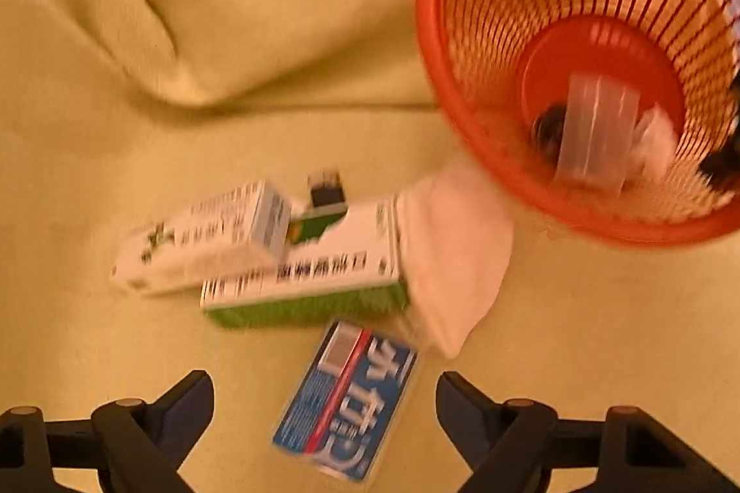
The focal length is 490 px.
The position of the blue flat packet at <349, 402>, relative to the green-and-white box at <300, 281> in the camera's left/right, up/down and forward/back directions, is 0.025 meters to the right, 0.058 meters down and 0.022 meters back.
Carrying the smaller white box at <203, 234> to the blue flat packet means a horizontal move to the right in the frame.
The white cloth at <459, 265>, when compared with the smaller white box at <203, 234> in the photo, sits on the right.
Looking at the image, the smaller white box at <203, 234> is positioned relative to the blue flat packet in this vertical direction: up.
